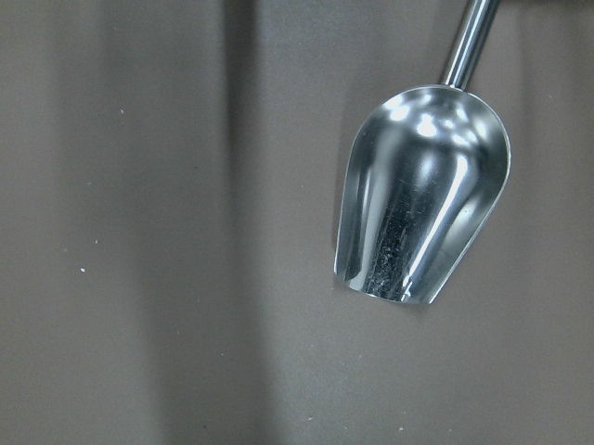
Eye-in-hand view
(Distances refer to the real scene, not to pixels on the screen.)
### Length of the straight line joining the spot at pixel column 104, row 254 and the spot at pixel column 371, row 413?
~22.9 centimeters

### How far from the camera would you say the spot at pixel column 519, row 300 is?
~30.7 centimeters

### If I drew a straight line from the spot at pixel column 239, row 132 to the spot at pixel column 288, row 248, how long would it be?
~9.0 centimeters

